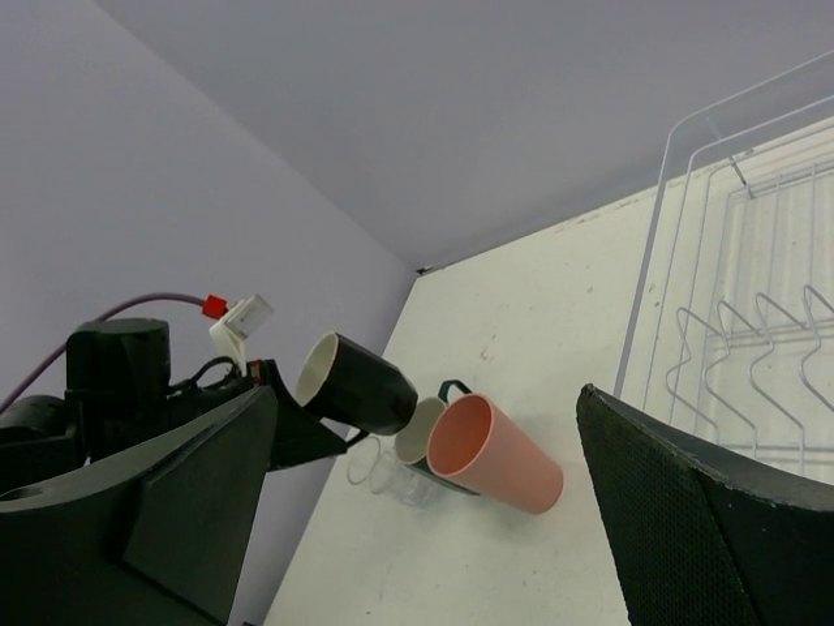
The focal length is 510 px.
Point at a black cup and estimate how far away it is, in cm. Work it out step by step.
Pixel: (348, 385)
Edge pixels: (304, 363), (410, 416)
Size in pixels = √((410 − 304)² + (416 − 363)²) = 119 px
True size ≈ 12.1 cm
Depth = focal length × true size ÷ size in pixels = 510 × 12.1 ÷ 119 = 51.9 cm
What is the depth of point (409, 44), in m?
0.684
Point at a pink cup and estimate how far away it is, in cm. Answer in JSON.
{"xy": [490, 472], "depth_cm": 46.3}
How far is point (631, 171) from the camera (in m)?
0.721
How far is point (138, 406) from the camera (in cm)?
39.0
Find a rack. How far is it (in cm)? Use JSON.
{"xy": [727, 359], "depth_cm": 47.0}
